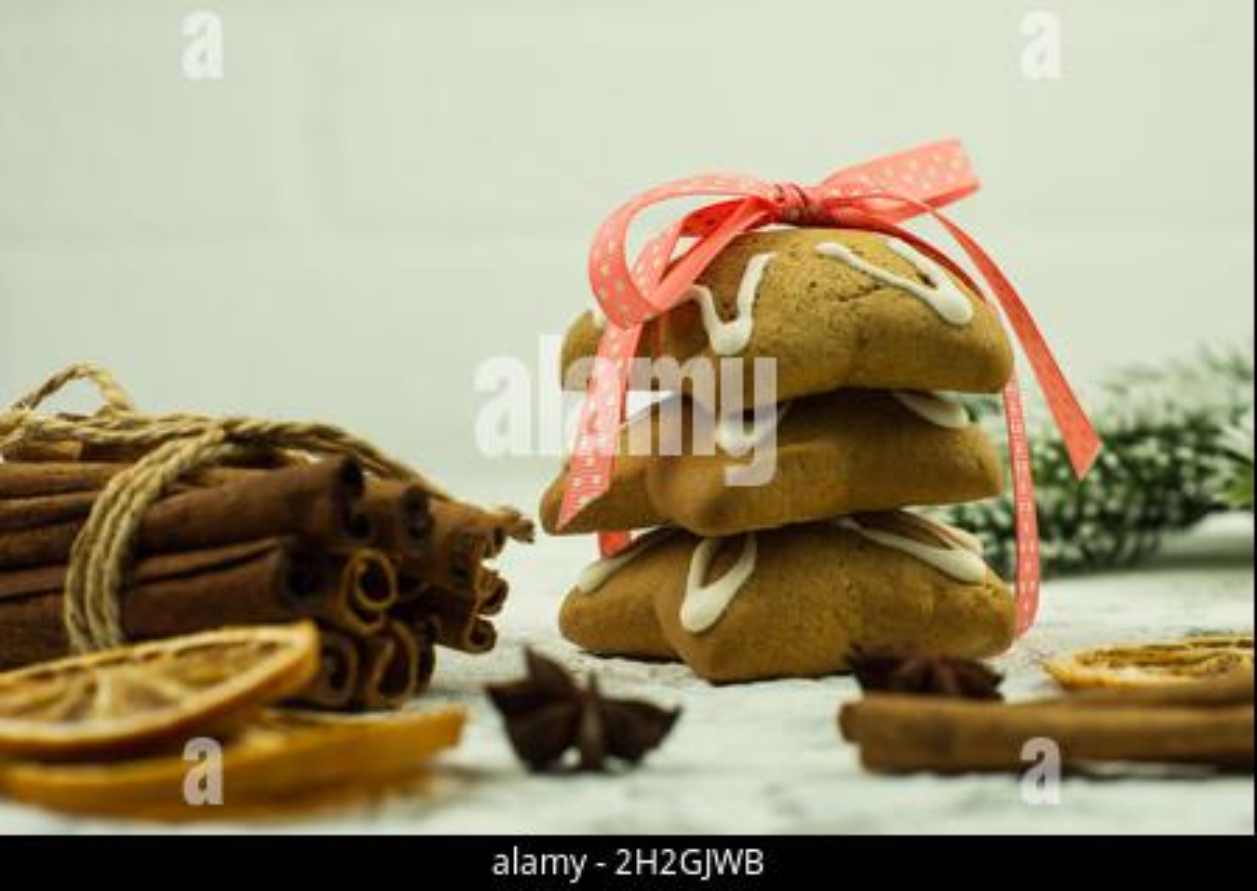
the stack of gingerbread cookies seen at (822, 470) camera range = 0.370 m
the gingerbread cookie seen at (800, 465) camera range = 0.368 m
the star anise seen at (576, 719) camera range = 0.311 m
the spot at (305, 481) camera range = 0.335 m
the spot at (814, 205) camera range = 0.394 m
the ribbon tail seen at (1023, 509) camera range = 0.408 m
